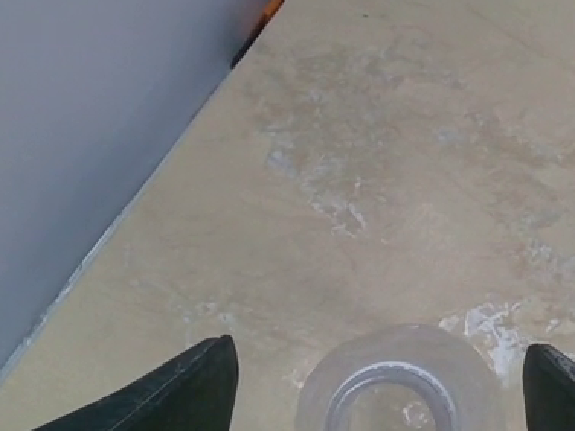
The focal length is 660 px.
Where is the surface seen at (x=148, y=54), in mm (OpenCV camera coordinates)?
(-75, -90, 393)

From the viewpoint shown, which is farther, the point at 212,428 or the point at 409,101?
the point at 409,101

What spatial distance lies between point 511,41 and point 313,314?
201 millimetres

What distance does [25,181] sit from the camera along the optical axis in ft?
1.20

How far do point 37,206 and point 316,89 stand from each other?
0.17m

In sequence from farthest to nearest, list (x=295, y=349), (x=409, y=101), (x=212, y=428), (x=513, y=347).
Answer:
(x=409, y=101)
(x=295, y=349)
(x=513, y=347)
(x=212, y=428)

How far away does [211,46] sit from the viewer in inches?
17.04

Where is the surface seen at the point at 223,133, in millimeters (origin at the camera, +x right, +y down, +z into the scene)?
(-36, -48, 405)

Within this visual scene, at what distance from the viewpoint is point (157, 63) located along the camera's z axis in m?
0.40

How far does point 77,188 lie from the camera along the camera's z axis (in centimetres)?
39.7

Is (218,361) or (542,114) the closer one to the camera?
(218,361)

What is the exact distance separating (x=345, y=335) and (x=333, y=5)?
20.5 cm

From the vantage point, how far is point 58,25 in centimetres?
33.4

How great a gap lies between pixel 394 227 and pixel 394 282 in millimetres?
31

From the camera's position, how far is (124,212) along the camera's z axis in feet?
1.33

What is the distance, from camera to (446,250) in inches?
13.96

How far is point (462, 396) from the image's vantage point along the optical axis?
12.99 inches

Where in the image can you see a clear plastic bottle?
(401, 422)
